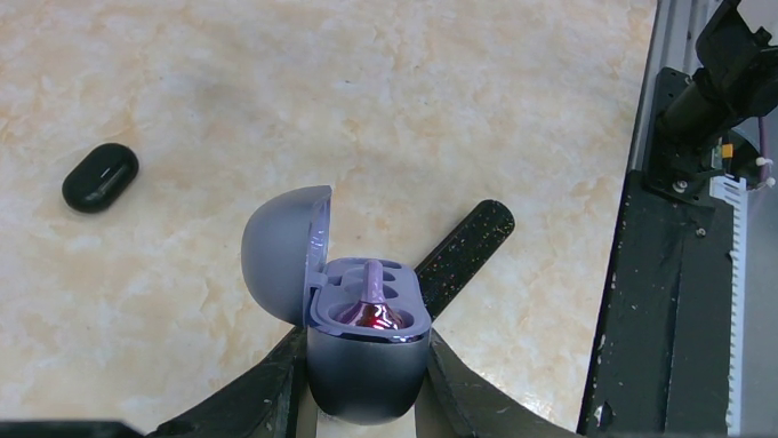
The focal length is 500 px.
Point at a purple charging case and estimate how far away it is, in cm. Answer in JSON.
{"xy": [365, 360], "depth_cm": 9.9}
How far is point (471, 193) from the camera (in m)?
0.471
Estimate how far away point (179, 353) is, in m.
0.361
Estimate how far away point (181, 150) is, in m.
0.437
